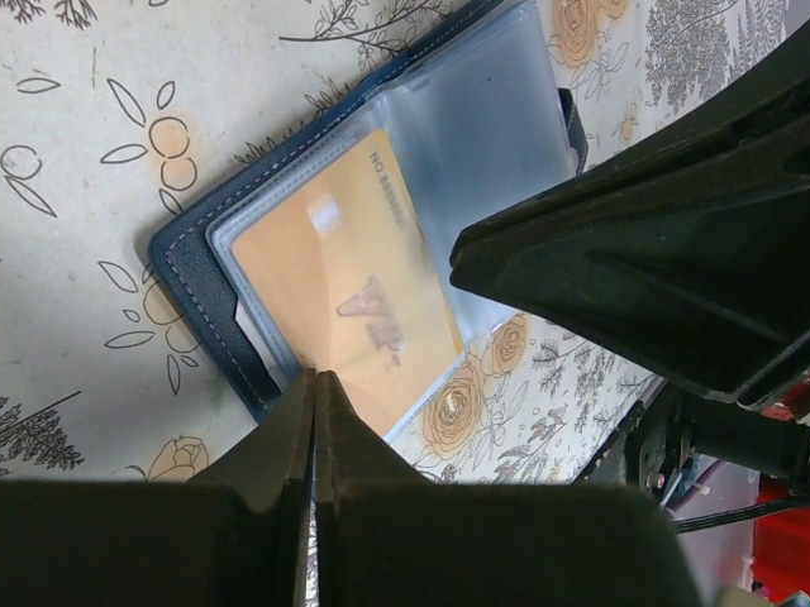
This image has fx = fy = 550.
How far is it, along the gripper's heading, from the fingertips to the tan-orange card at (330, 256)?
Looks like 2.2 centimeters.
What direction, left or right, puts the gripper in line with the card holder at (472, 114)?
Looks like right.
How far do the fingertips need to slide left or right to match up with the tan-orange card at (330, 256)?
Estimate: 0.4 centimeters right.
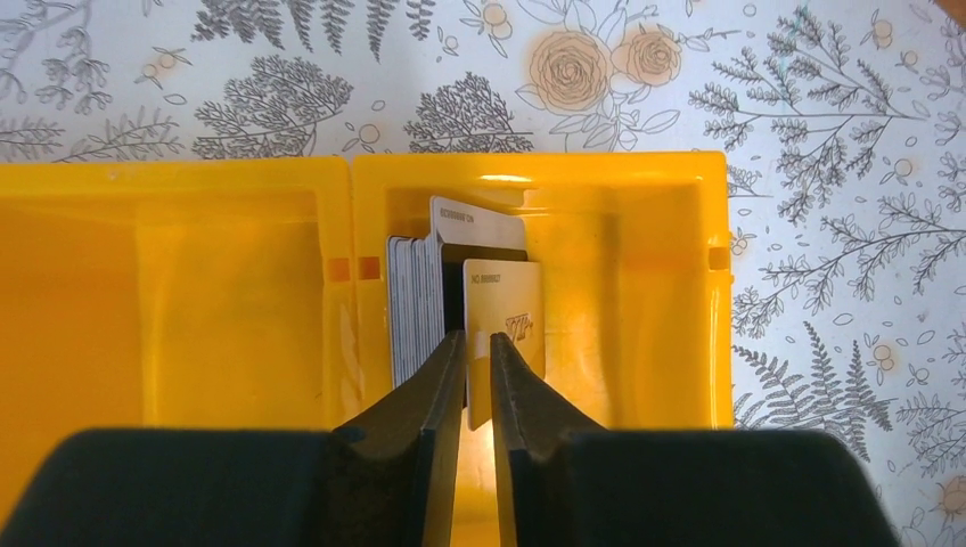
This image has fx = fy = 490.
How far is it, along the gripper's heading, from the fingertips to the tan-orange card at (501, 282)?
Looks like 2.9 centimeters.
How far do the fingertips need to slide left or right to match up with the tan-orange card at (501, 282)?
Estimate: 0.8 centimeters right.
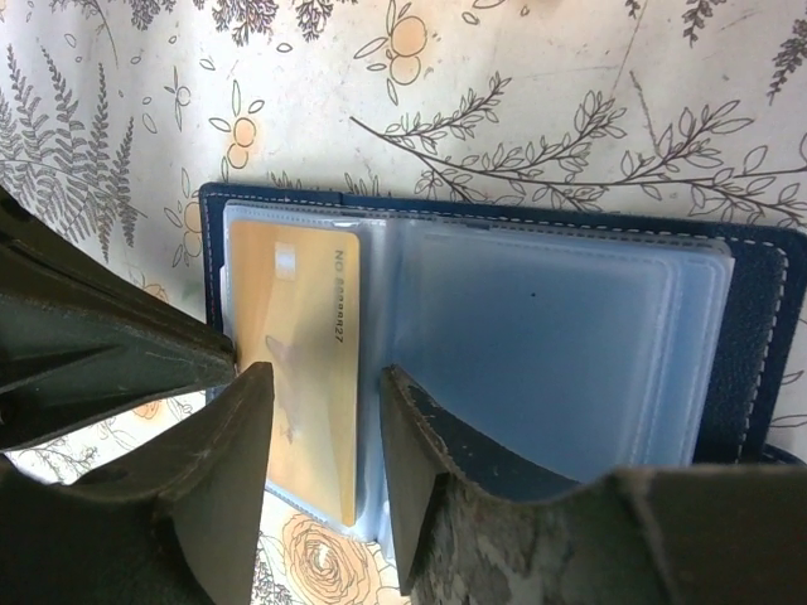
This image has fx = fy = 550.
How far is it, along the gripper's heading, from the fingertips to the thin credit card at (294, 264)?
Looks like 2.8 centimeters.
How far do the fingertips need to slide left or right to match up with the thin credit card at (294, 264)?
Estimate: 0.9 centimeters left.
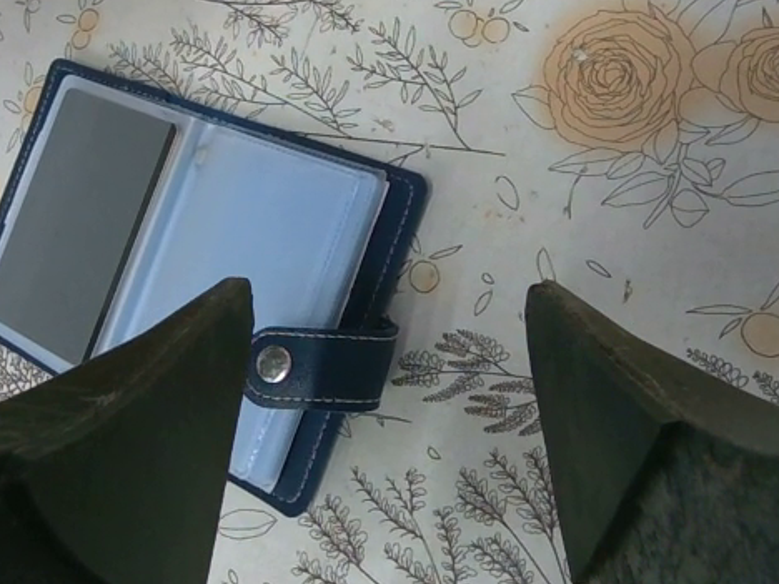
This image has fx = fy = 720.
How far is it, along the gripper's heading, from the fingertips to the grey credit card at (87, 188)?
Looks like 8.1 centimeters.
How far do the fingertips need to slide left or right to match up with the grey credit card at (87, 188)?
Estimate: 10.4 centimeters left.
